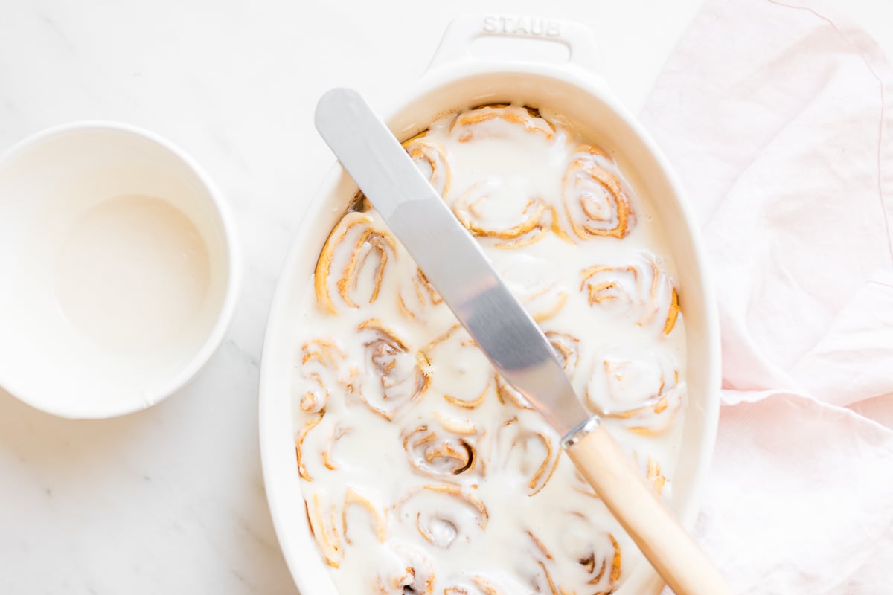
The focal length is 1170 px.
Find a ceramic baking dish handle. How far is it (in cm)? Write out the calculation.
Position in the image: (516, 30)
Opposite edges: (441, 39), (594, 41)
Span in the image = √((594 − 441)² + (41 − 39)²) = 153 px
Physical span ≈ 7.3 cm
Depth = focal length × physical span ÷ span in the image = 1170 × 7.3 ÷ 153 = 55.8 cm
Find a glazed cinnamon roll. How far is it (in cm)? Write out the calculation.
Position in the image: (496, 117)
Opposite edges: (452, 124), (550, 122)
Span in the image = √((550 − 452)² + (124 − 122)²) = 98 px
Physical span ≈ 4.8 cm
Depth = focal length × physical span ÷ span in the image = 1170 × 4.8 ÷ 98 = 57.3 cm
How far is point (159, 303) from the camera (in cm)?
61.2
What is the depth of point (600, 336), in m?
0.568
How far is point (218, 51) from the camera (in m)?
0.641
